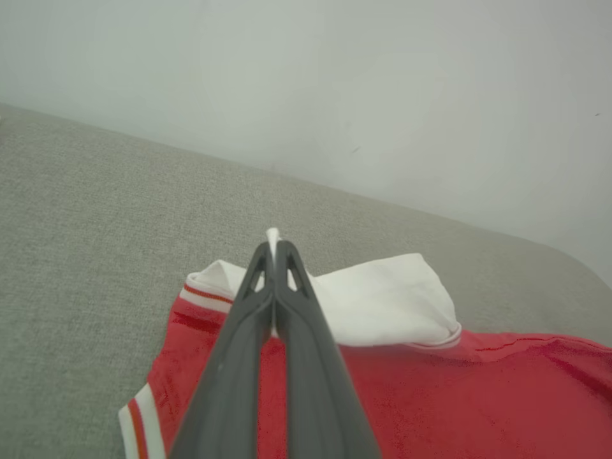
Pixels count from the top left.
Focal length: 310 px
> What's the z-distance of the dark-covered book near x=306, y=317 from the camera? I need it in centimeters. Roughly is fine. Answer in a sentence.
I don't see any dark-covered book in this image.
